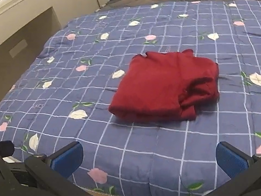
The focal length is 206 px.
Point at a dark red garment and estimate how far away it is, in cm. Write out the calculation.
Location: (166, 85)
Edge pixels: (117, 88), (217, 83)
Span in pixels = sqrt((217 - 117)**2 + (88 - 83)**2) = 100 px
True span ~ 25.5 cm
Distance = focal length * true span / span in pixels = 206 * 25.5 / 100 = 52.5 cm
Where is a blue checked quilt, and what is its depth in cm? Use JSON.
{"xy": [256, 58], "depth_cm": 59.0}
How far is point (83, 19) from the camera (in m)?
1.175
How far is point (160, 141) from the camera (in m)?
0.449
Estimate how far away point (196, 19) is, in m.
0.873
